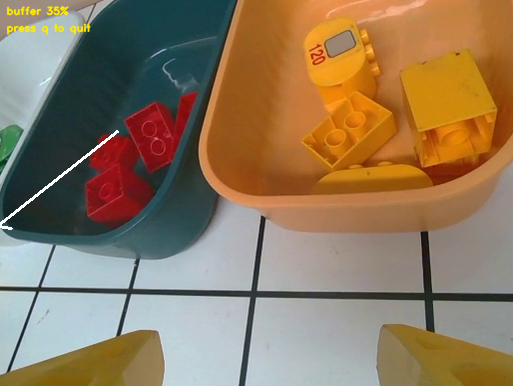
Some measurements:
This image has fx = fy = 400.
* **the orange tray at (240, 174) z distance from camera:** 25.1 cm
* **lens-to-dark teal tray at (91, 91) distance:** 36.1 cm
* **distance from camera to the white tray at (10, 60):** 45.3 cm
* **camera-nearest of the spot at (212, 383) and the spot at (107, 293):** the spot at (212, 383)
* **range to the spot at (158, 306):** 26.6 cm
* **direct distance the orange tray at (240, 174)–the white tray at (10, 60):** 36.6 cm
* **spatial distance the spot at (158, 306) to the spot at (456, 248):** 18.9 cm
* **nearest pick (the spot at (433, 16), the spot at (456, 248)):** the spot at (456, 248)
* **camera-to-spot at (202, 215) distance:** 26.0 cm
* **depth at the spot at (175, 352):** 24.4 cm
